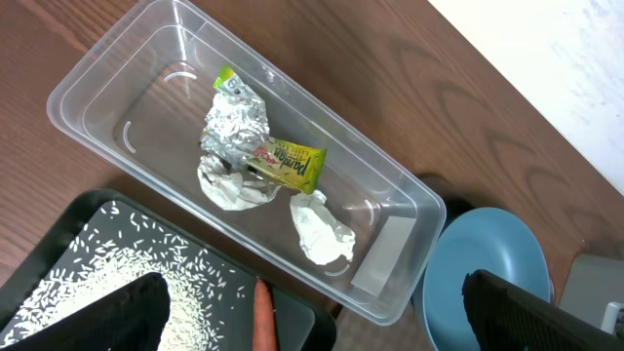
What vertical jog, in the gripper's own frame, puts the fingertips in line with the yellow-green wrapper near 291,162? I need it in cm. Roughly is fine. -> Down 6 cm.
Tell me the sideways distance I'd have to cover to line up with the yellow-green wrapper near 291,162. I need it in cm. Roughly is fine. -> Left 2 cm.
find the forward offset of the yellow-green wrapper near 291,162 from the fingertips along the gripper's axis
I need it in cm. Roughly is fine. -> 22 cm.
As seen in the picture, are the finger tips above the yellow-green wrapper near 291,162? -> No.
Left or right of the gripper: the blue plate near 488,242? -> Right.
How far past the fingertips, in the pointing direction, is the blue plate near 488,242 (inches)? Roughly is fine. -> 11 in.
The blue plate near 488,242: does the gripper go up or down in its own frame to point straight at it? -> Down.
